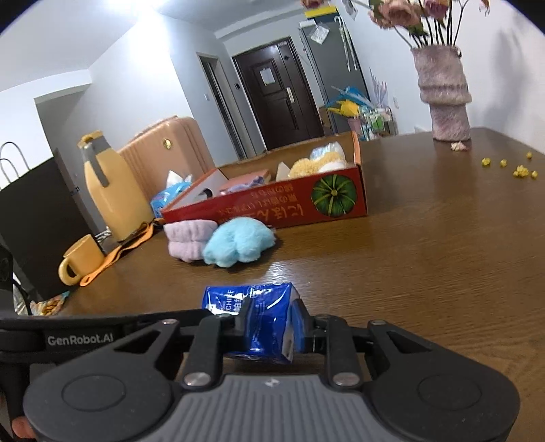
depth reading for the dark door near column 276, row 92: 4.10 meters.
measured depth of the spot at column 234, row 208: 0.36 meters.
true distance the dark door near column 276, row 92 to the spot at column 234, row 208: 4.67 meters.
depth reading for the spot at column 96, row 335: 0.15 meters.
